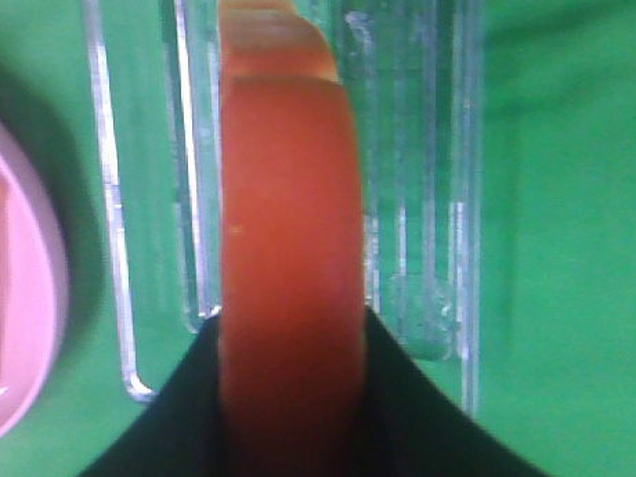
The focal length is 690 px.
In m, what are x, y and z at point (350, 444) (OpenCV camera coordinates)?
(0.004, 0.024, 0.086)

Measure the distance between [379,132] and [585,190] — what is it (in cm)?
7.8

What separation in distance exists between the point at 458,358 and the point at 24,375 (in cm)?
20.0

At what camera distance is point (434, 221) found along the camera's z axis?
10.88 inches

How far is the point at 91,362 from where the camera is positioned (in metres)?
0.334

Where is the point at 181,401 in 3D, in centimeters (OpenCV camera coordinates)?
(-1.7, 2.1, 8.9)

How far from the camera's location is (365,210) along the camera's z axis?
0.289 meters

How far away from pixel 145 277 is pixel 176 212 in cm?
3.6

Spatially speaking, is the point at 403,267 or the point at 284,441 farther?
the point at 403,267

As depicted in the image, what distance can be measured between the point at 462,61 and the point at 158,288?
0.164 metres

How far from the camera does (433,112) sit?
26.4 cm

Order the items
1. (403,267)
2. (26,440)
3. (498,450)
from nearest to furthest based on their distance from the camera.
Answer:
1. (498,450)
2. (403,267)
3. (26,440)

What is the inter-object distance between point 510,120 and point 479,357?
0.097 m

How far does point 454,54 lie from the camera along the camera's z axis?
0.256 m

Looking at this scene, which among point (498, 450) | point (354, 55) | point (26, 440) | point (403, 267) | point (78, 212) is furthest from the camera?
point (26, 440)

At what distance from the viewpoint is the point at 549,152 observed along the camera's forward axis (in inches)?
10.27

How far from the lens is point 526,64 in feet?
0.828

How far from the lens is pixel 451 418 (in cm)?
8.6

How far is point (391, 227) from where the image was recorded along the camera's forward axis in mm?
281

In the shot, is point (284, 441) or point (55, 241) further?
point (55, 241)

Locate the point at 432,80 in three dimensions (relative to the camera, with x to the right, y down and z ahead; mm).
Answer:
(43, -59, 260)

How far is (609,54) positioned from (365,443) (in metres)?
0.205

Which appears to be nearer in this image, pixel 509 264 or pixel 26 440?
pixel 509 264
